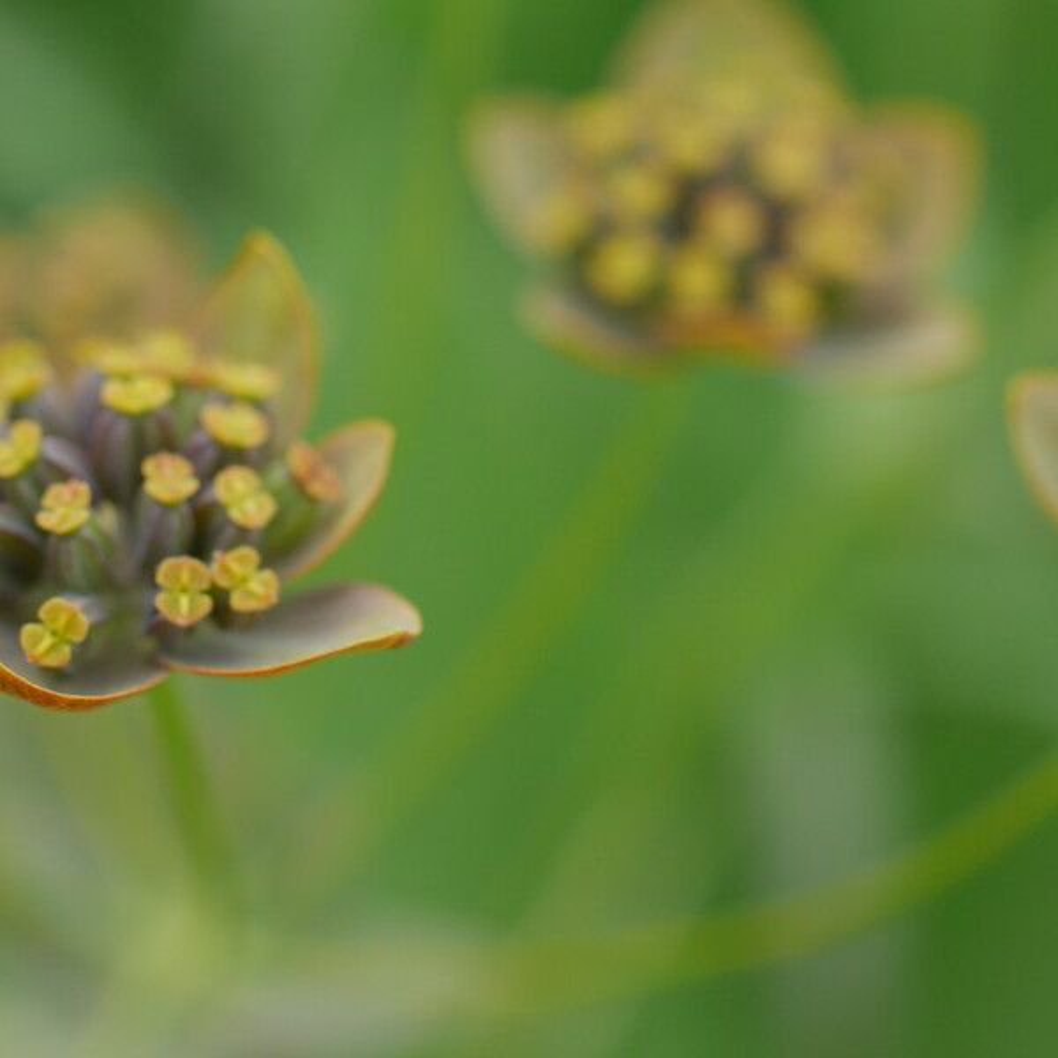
**Range to the tiny yellow floret at pixel (55, 633)? A rough figure will do.**
About 6 centimeters.

**Is the green stem at pixel (498, 655) more than 3 centimeters from where the picture was taken? (Y/N)**
Y.

**How far is it from the green stem at pixel (498, 655) over to the tiny yellow floret at pixel (55, 633)? A rough figure will do.**
About 2 centimeters.

**Tell me how far it is between pixel (161, 847) and pixel (852, 11). A rough figure will do.**
About 4 centimeters.

**By how much does the camera's distance to pixel (852, 11) exceed its distance to pixel (126, 533)? A rough figure will do.**
About 4 centimeters.

**Depth of the thin stalk at pixel (194, 803) from the viewer? A rough figure will do.**
About 6 centimeters.

**Find the distance between pixel (57, 610) and the camera. A rough figure will do.**
About 6 centimeters.

**What's the camera's distance to pixel (161, 847)? A rough figure will do.**
About 8 centimeters.

